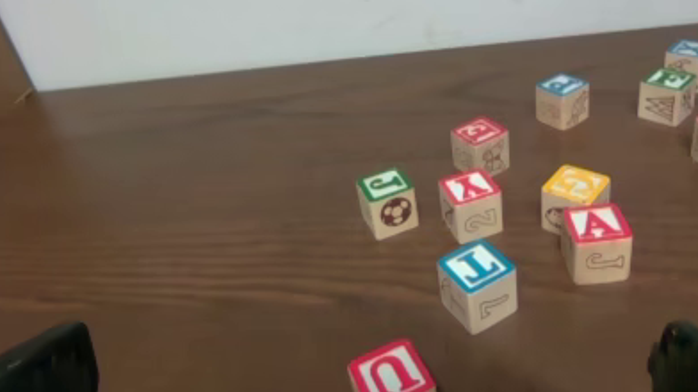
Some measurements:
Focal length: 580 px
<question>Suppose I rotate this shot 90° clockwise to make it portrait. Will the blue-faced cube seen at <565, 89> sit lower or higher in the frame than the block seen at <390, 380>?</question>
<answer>lower</answer>
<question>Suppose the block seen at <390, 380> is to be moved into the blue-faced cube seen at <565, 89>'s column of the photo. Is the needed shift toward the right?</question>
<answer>yes</answer>
